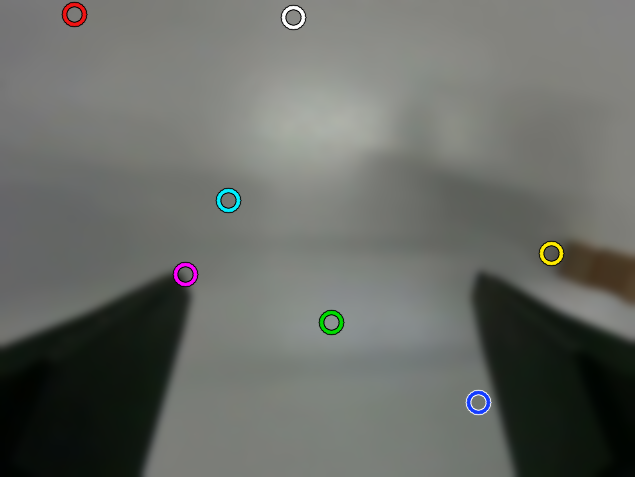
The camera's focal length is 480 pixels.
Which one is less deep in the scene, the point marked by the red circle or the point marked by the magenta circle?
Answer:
The point marked by the red circle
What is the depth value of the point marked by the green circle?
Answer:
32.6 cm
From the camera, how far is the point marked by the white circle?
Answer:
27.0 cm
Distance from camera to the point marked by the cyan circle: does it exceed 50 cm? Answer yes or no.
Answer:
No
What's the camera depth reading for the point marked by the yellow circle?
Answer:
36.8 cm
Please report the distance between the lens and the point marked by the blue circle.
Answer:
38.4 cm
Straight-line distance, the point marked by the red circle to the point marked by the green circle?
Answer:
22.8 cm
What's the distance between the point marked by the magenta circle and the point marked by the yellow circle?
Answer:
27.4 cm
